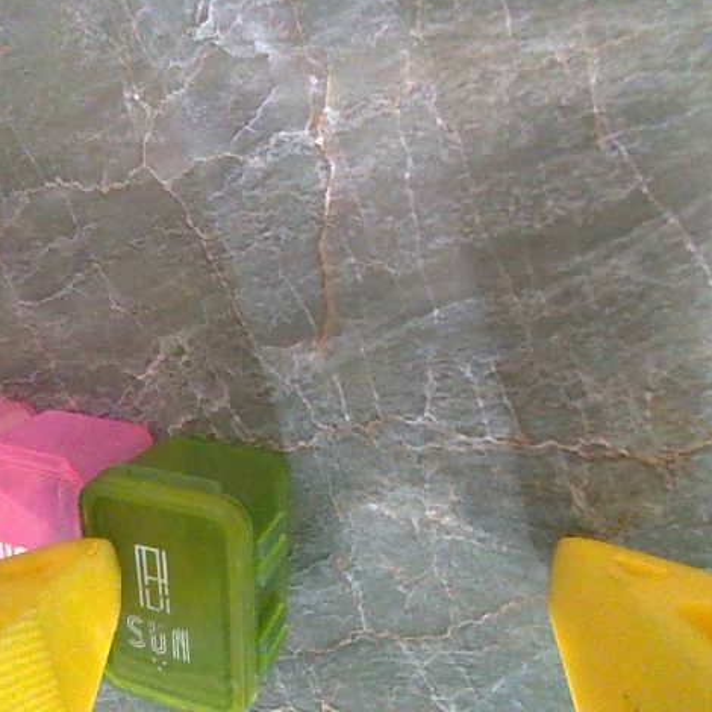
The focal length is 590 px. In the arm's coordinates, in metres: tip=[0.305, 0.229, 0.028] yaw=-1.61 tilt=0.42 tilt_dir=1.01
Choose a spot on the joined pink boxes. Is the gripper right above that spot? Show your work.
Joined pink boxes: pixel (24, 493)
Going straight down, the gripper lands at: (360, 526)
Error right in the image ≈ -0.052 m
Error up in the image ≈ 0.008 m
Image right, in the arm's axes = (cos(yaw), sin(yaw)) = (cos(-1.61), sin(-1.61)) = (-0.039, -0.999)
Image up, in the arm's axes = (-sin(yaw), cos(yaw)) = (0.999, -0.039)
Move = error right · image right + error up · image up = -0.052 · (-0.039, -0.999) + 0.008 · (0.999, -0.039) = (0.010, 0.052) m
New position = tip + move = (0.305, 0.229) + (0.010, 0.052) = (0.315, 0.281) m
Length of the move = √(0.010² + 0.052²) = 0.053 m
Lined up (within 0.02 m)? 0.053 ≥ 0.02, so no
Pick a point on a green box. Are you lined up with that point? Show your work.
Green box: pixel (184, 583)
Going straight down, the gripper lands at: (360, 526)
Error right in the image ≈ -0.020 m
Error up in the image ≈ 0.000 m
Image right, in the arm's axes = (cos(yaw), sin(yaw)) = (cos(-1.61), sin(-1.61)) = (-0.039, -0.999)
Image up, in the arm's axes = (-sin(yaw), cos(yaw)) = (0.999, -0.039)
Move = error right · image right + error up · image up = -0.020 · (-0.039, -0.999) + 0.000 · (0.999, -0.039) = (0.001, 0.020) m
New position = tip + move = (0.305, 0.229) + (0.001, 0.020) = (0.306, 0.249) m
Length of the move = √(0.001² + 0.020²) = 0.02002 m
Lined up (within 0.02 m)? 0.02002 ≥ 0.02, so no
